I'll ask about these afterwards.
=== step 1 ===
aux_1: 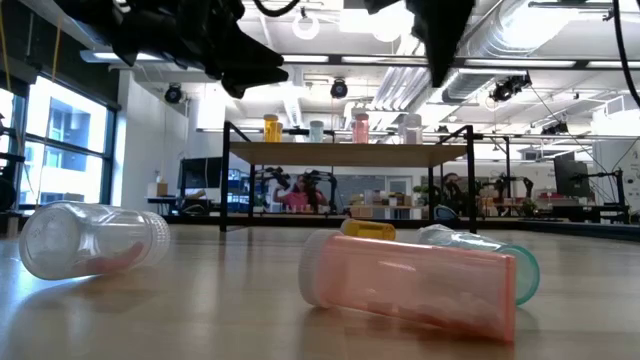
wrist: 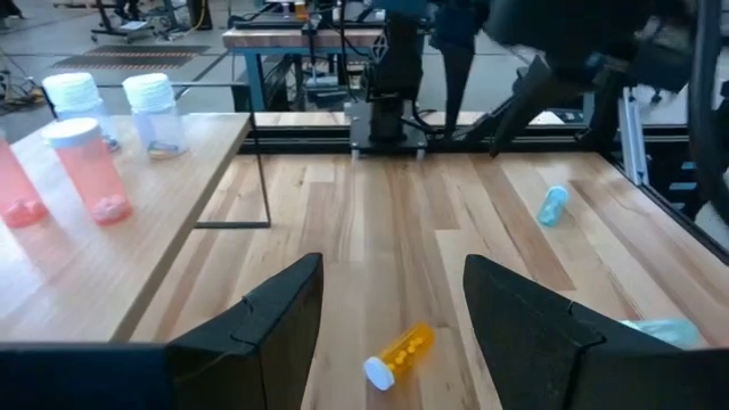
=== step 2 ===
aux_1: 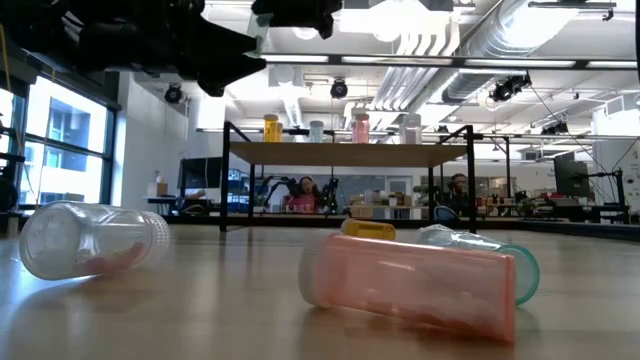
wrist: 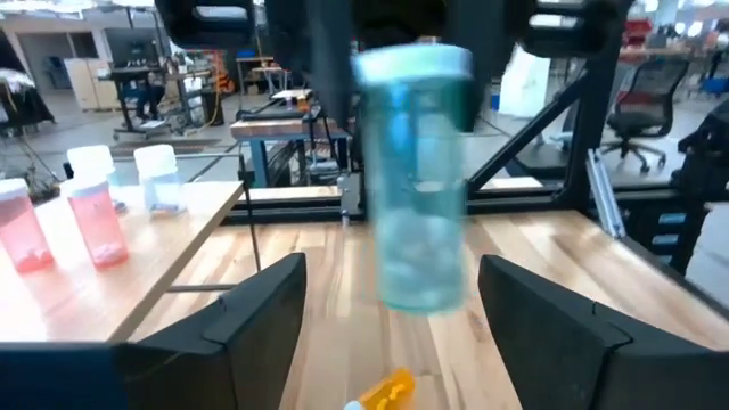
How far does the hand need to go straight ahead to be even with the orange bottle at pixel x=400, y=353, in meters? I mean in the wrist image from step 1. Approximately 0.157 m
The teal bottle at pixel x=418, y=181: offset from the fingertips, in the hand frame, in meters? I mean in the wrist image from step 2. Right by 0.003 m, up by 0.030 m and back by 0.007 m
